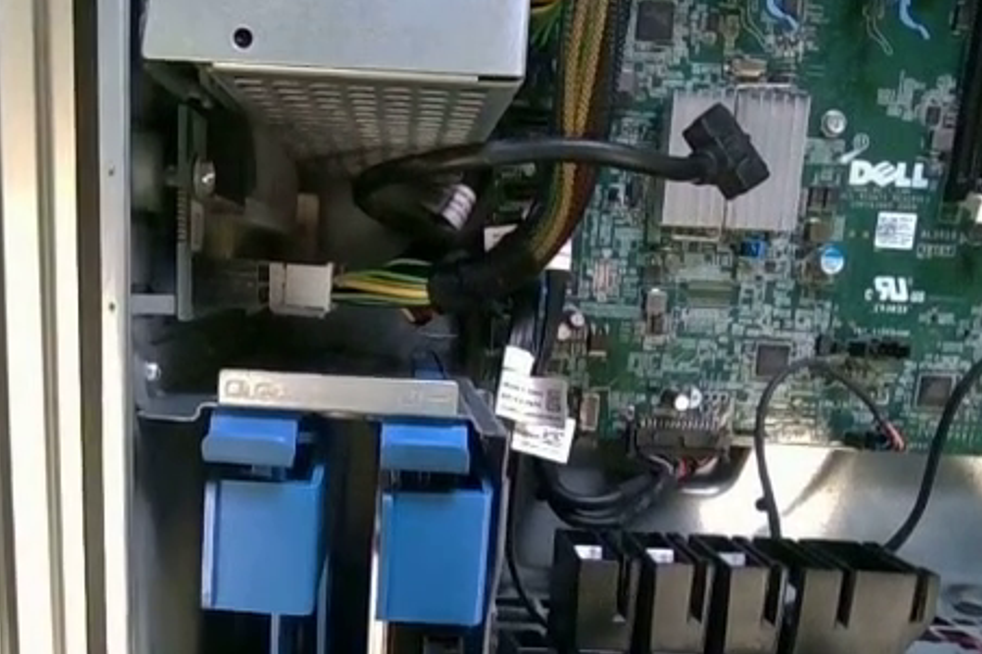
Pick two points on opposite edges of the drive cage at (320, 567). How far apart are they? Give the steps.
Real size ≈ 5.8 cm
Edge pixels: (202, 562), (499, 575)
Size in pixels = √((499 − 202)² + (575 − 562)²) = 297 px
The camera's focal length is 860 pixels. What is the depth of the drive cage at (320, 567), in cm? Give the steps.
Distance from the camera = focal length × real size ÷ size in pixels = 860 × 5.8 ÷ 297 = 16.8 cm
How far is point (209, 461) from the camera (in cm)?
16.3
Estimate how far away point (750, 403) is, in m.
0.299
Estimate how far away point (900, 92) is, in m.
0.279
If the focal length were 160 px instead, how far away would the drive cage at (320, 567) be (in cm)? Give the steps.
Distance from the camera = focal length × real size ÷ size in pixels = 160 × 5.8 ÷ 297 = 3.1 cm
